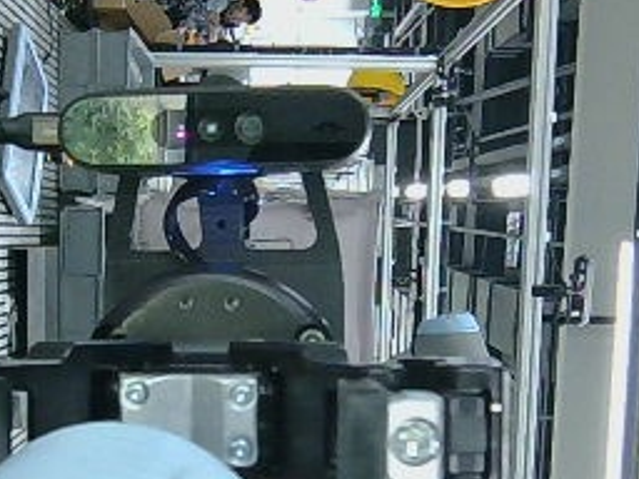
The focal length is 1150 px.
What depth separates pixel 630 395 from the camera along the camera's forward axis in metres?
1.467

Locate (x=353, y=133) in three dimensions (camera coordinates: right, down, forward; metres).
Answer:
(0.009, -0.028, 0.317)

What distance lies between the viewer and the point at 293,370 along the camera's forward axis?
23.0 centimetres

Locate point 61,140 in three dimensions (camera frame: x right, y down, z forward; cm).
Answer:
(-6.8, -2.6, 30.3)

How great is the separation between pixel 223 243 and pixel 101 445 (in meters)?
0.136

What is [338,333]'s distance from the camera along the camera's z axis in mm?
331

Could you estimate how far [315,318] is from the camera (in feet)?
0.971

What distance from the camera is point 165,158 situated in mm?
309

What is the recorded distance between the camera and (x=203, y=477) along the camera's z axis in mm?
187

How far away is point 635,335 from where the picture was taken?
1438 millimetres

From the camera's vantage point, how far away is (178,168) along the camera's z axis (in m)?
0.310

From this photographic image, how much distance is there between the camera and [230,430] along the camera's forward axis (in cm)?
23.3

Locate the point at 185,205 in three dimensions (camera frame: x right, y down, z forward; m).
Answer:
(-0.038, -0.010, 0.328)
